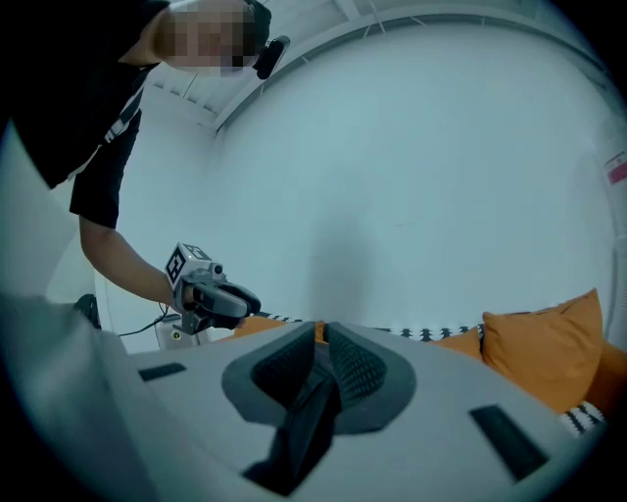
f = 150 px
depth reading for point [361, 295] (mm) = 544
depth reading for point [280, 274] (mm) = 764
depth reading for point [398, 265] (mm) = 480
depth reading for point [353, 178] (mm) = 580
depth reading for point [231, 125] (mm) = 1326
depth reading for point [282, 248] (mm) = 766
line length point [361, 295] to point [280, 274] (mm) = 428
